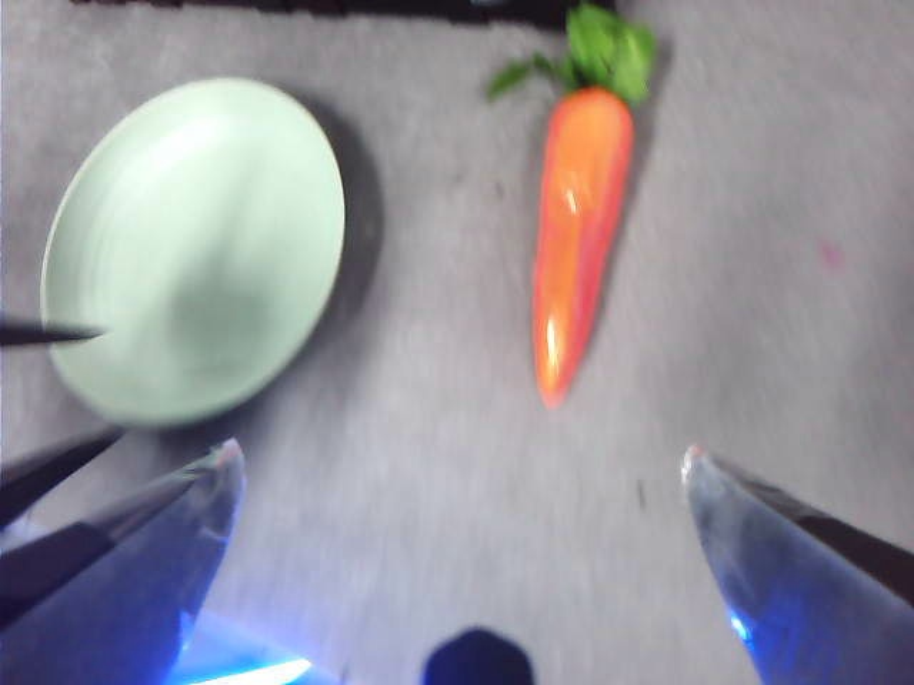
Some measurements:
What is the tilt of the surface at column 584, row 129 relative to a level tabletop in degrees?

8 degrees

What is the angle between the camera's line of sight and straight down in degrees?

21 degrees

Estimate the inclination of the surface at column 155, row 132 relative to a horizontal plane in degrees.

54 degrees

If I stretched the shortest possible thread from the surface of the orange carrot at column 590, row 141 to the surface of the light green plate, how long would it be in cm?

8.8cm

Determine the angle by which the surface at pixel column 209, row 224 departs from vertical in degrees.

89 degrees

